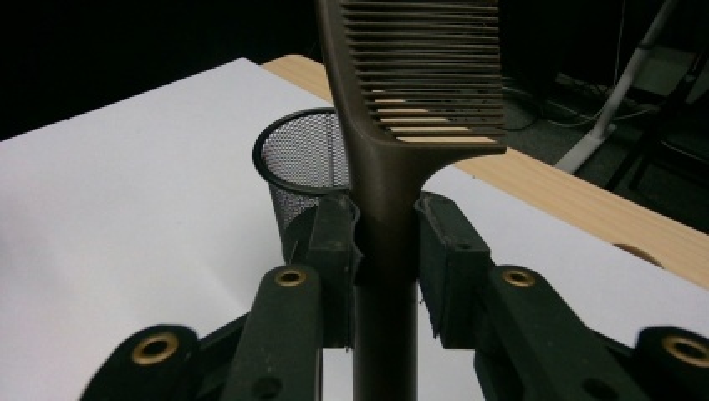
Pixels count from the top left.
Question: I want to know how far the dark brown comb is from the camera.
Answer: about 9.8 cm

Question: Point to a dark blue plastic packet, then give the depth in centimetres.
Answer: no dark blue plastic packet visible

